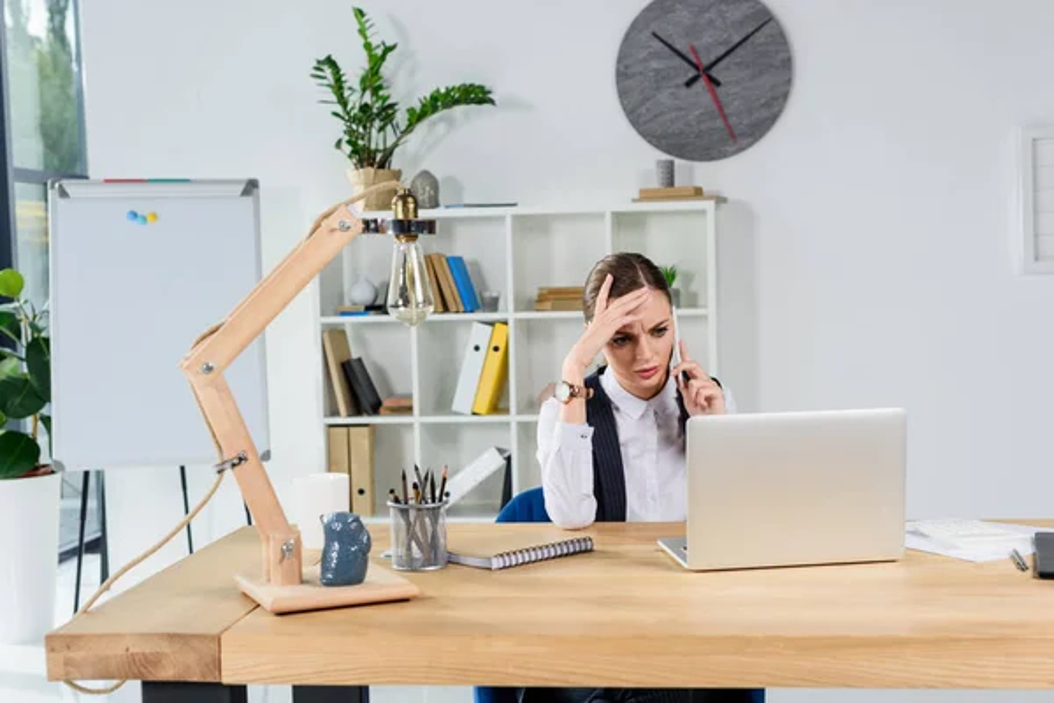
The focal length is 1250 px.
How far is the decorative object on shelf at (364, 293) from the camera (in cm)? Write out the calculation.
Edges: (364, 277), (364, 307)
True size: about 11.1 cm
Apparent size = 307 - 277 = 30 px
Distance from the camera = focal length * true size / apparent size = 1250 * 11.1 / 30 = 462.5 cm
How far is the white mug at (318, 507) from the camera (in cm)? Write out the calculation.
Edges: (322, 472), (321, 548)
True size: about 13.9 cm
Apparent size = sqrt((322 - 321)^2 + (548 - 472)^2) = 76 px
Distance from the camera = focal length * true size / apparent size = 1250 * 13.9 / 76 = 228.6 cm
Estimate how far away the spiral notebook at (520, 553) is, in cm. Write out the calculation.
Edges: (449, 563), (594, 545)
True size: about 26.2 cm
Apparent size = sqrt((594 - 449)^2 + (563 - 545)^2) = 146 px
Distance from the camera = focal length * true size / apparent size = 1250 * 26.2 / 146 = 224.3 cm
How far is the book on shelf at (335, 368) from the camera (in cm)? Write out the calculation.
Edges: (333, 328), (347, 416)
True size: about 33.1 cm
Apparent size = sqrt((347 - 333)^2 + (416 - 328)^2) = 89 px
Distance from the camera = focal length * true size / apparent size = 1250 * 33.1 / 89 = 464.9 cm
